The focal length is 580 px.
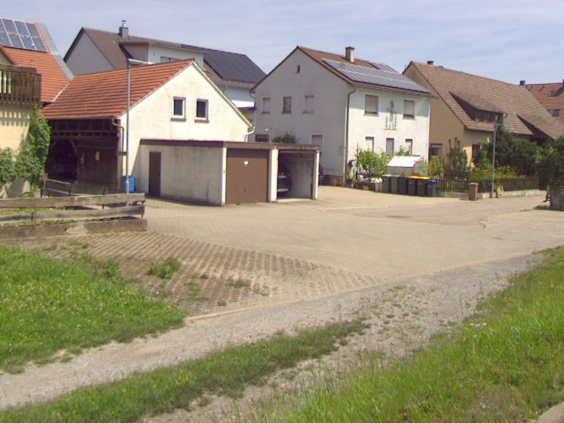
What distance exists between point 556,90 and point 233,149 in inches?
2782

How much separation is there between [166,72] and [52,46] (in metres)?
15.2

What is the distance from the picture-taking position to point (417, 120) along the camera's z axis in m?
44.4

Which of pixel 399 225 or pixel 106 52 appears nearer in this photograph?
pixel 399 225

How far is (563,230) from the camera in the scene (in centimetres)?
1787

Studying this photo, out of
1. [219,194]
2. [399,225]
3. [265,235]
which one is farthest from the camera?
[219,194]

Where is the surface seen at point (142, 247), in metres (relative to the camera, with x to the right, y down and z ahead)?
(-2.88, 0.70, 11.91)

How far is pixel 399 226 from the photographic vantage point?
1771 centimetres

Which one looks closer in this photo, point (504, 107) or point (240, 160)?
point (240, 160)

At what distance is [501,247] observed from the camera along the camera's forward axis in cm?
1376

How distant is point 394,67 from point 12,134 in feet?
113

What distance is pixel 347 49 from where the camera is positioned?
143 ft

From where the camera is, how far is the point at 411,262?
1137 centimetres

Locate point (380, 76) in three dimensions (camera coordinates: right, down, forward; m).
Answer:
(6.97, -9.25, 41.61)

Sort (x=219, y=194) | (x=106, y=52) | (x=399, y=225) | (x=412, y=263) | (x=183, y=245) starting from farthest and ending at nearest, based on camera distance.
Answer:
(x=106, y=52) → (x=219, y=194) → (x=399, y=225) → (x=183, y=245) → (x=412, y=263)

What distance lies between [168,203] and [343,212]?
715 centimetres

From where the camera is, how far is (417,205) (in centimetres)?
2743

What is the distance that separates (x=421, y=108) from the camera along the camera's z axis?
147 feet

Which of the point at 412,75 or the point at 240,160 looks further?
the point at 412,75

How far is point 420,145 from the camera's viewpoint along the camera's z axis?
148ft

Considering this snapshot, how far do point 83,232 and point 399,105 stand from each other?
32.7m

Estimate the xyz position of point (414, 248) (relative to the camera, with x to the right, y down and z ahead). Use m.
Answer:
(2.88, 0.76, 13.11)

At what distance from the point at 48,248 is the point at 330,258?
5.50 metres
